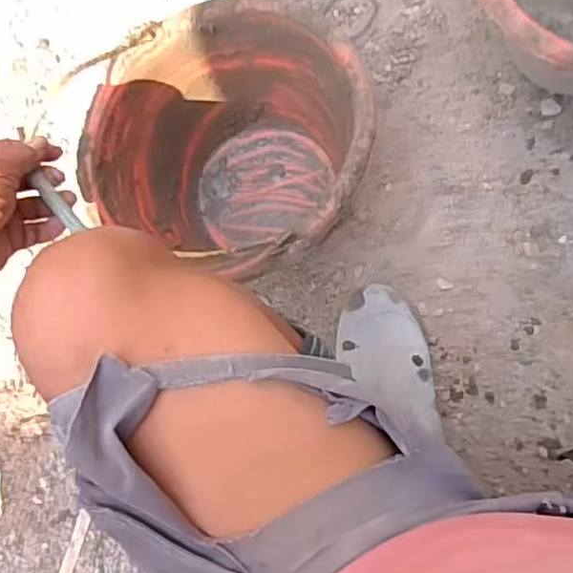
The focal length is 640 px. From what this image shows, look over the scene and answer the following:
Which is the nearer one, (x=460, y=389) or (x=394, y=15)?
(x=460, y=389)

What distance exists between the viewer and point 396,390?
64.9cm

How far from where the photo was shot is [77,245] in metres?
0.395

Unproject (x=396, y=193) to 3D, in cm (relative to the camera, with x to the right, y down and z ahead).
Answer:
(13.5, -10.9, 77.8)

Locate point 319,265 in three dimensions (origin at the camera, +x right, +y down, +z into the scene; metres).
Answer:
(0.042, -0.023, 0.791)

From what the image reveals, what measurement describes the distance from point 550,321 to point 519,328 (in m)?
0.035

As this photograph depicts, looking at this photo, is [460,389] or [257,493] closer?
[257,493]

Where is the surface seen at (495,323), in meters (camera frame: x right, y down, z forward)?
(0.240, 0.044, 0.721)

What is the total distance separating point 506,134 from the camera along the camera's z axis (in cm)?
75.8

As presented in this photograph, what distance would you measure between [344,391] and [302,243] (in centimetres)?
20.6

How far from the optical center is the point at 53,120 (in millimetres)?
921

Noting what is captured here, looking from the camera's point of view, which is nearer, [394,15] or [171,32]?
[171,32]

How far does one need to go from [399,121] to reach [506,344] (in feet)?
0.981

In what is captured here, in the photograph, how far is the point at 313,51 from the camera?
2.189 feet

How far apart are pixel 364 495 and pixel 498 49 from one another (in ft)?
1.916

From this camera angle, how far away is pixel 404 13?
81.4cm

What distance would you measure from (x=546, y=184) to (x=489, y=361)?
8.45 inches

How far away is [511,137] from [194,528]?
23.15 inches

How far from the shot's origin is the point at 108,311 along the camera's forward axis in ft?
1.233

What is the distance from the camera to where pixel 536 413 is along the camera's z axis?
710 mm

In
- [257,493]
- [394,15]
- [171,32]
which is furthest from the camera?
[394,15]

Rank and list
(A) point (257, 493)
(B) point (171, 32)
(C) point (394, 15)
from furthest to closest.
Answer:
(C) point (394, 15), (B) point (171, 32), (A) point (257, 493)

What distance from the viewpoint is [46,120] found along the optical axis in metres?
0.923
